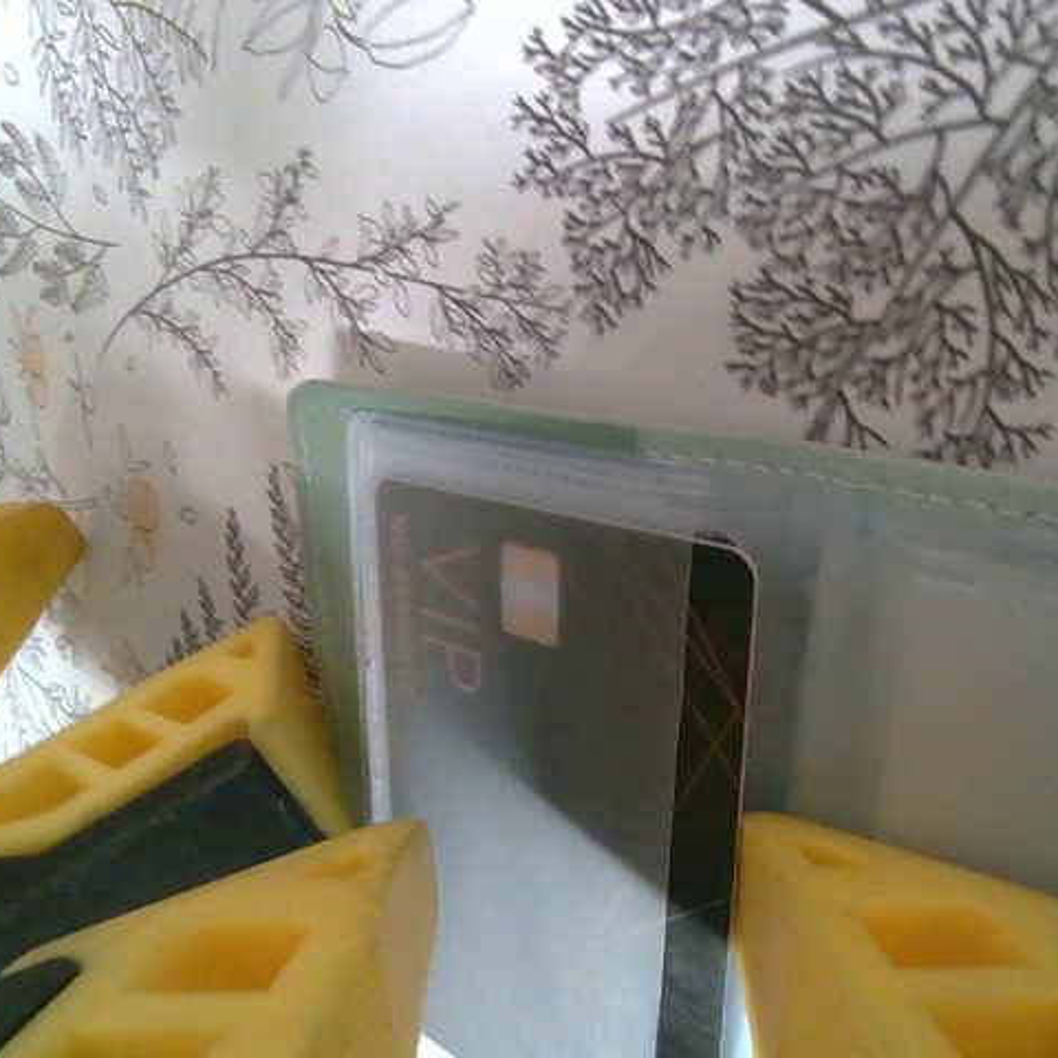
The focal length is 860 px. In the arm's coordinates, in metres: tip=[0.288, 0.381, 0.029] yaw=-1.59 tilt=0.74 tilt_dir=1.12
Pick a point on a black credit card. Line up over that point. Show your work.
Black credit card: pixel (560, 662)
Spot straight below the gripper: (656, 810)
Error right in the image ~ -0.014 m
Error up in the image ~ 0.017 m
Image right, in the arm's axes = (cos(yaw), sin(yaw)) = (cos(-1.59), sin(-1.59)) = (-0.019, -1.000)
Image up, in the arm's axes = (-sin(yaw), cos(yaw)) = (1.000, -0.019)
Move = error right * image right + error up * image up = -0.014 * (-0.019, -1.000) + 0.017 * (1.000, -0.019) = (0.017, 0.014) m
Target = tip + move = (0.288, 0.381) + (0.017, 0.014) = (0.305, 0.395) m
Length of the move = sqrt(0.017**2 + 0.014**2) = 0.022 m
Lined up already (within 0.02 m)? 0.022 >= 0.02, so no
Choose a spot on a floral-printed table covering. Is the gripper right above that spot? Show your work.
Floral-printed table covering: pixel (933, 230)
Spot straight below the gripper: (656, 810)
Error right in the image ~ 0.029 m
Error up in the image ~ 0.064 m
Image right, in the arm's axes = (cos(yaw), sin(yaw)) = (cos(-1.59), sin(-1.59)) = (-0.019, -1.000)
Image up, in the arm's axes = (-sin(yaw), cos(yaw)) = (1.000, -0.019)
Move = error right * image right + error up * image up = 0.029 * (-0.019, -1.000) + 0.064 * (1.000, -0.019) = (0.063, -0.030) m
Target = tip + move = (0.288, 0.381) + (0.063, -0.030) = (0.351, 0.351) m
Length of the move = sqrt(0.063**2 + (-0.030)**2) = 0.070 m
Lined up (within 0.02 m)? 0.070 >= 0.02, so no
